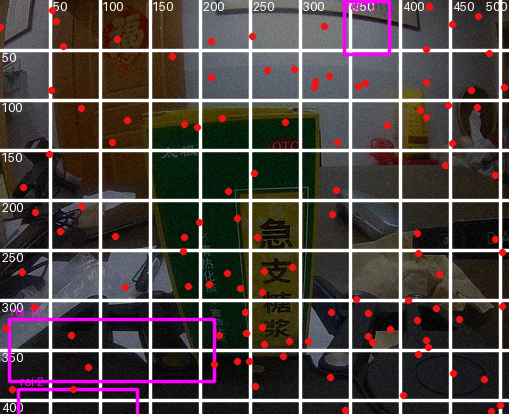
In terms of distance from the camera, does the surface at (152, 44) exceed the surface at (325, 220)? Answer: Yes
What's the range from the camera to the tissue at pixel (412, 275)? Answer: The camera is 7.3 in from the tissue at pixel (412, 275).
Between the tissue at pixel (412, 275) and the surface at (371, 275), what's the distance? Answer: Looks like 1.6 in.
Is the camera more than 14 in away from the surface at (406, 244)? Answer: No
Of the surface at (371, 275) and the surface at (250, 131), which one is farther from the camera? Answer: The more distant is the surface at (371, 275).
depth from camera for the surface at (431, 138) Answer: The surface at (431, 138) sits about 73.8 in away.
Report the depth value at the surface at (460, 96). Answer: Roughly 68.2 in from the viewpoint.
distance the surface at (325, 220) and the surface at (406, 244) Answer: Close to 6.3 in.
